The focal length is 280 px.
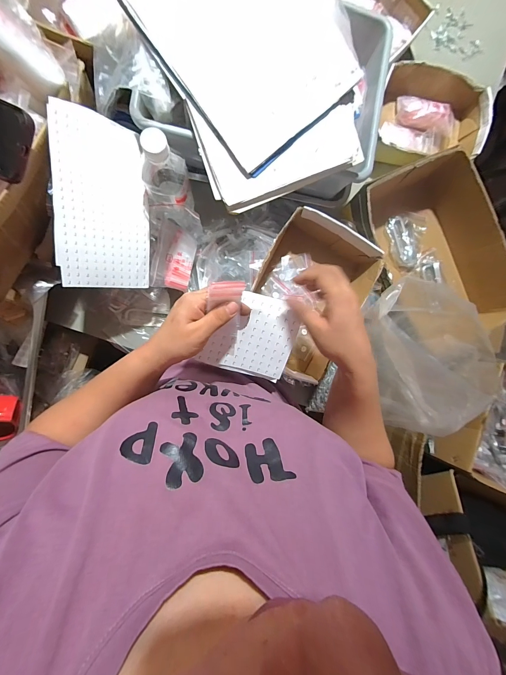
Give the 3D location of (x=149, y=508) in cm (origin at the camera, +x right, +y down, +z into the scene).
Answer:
(-7.8, 13.0, 21.2)

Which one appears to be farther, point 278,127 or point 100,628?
point 278,127

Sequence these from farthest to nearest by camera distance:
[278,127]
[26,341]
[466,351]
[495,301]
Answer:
[495,301] → [26,341] → [278,127] → [466,351]

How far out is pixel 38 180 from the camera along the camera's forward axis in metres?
0.384

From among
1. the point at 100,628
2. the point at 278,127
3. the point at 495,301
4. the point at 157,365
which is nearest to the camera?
the point at 100,628

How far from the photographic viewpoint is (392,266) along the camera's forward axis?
2.039 feet

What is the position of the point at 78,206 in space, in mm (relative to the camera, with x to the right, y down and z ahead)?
(-249, -187, 399)

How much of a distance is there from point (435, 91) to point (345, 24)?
294 millimetres

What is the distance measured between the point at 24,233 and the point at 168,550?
0.447 metres

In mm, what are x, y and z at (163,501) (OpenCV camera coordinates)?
(-70, 129, 219)

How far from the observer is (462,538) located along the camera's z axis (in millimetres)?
498

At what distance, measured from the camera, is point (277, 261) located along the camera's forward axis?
47.6 cm

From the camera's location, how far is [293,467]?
0.865 ft

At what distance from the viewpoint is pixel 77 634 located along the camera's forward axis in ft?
0.492

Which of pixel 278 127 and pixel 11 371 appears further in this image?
pixel 11 371

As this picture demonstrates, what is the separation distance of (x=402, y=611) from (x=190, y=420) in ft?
0.703

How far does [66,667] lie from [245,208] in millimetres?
479

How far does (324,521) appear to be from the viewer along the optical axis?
23.1 cm

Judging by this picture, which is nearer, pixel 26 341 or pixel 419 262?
pixel 26 341

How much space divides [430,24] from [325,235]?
23.35 inches

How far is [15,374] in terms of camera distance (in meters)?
0.485

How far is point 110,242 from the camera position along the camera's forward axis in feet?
1.418

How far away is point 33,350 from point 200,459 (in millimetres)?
407
